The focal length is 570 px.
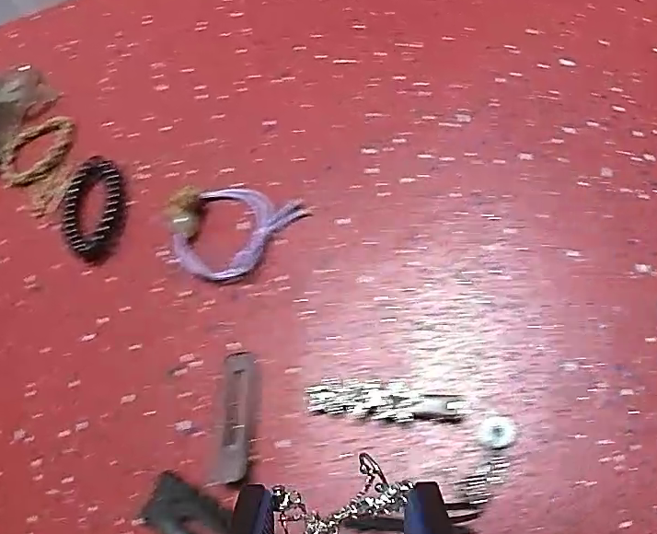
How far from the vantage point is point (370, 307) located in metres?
0.241

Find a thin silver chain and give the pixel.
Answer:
(340, 516)

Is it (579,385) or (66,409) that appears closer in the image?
(579,385)

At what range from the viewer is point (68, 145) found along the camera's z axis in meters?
0.332

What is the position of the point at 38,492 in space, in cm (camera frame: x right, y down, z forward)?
(-14.6, 10.7, 23.9)

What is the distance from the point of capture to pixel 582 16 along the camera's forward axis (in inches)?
11.39

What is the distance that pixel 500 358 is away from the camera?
0.719ft

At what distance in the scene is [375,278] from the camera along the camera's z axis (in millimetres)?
245

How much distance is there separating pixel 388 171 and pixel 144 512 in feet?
0.624

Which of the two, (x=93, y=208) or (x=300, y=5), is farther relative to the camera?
(x=300, y=5)

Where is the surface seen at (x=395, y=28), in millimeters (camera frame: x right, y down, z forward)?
(38, -141, 310)

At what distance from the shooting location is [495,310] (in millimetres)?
228

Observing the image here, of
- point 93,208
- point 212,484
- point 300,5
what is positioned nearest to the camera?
point 212,484

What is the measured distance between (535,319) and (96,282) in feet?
0.707

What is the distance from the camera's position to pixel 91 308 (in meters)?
0.274

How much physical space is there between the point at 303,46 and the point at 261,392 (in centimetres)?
20.4

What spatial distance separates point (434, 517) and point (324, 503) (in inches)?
4.85

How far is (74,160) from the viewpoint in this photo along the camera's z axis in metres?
0.325
